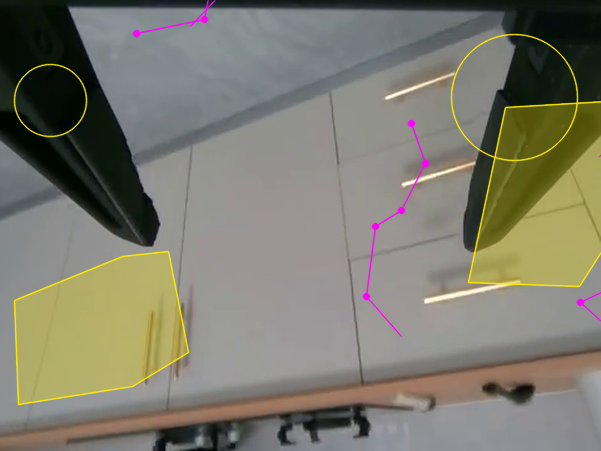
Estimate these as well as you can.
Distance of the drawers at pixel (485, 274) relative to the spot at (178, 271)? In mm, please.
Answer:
707
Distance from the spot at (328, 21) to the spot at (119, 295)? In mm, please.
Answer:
848
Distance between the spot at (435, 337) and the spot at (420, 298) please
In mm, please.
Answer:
72
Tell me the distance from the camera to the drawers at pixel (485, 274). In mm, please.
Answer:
659
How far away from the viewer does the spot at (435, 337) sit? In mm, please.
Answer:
657
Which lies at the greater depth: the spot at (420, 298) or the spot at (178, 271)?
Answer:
spot at (178, 271)
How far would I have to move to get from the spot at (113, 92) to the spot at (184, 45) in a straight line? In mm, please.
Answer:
265
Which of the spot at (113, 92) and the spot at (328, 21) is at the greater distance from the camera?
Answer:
spot at (113, 92)
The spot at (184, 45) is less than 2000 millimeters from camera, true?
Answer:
Yep.
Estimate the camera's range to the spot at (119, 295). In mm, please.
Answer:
1094
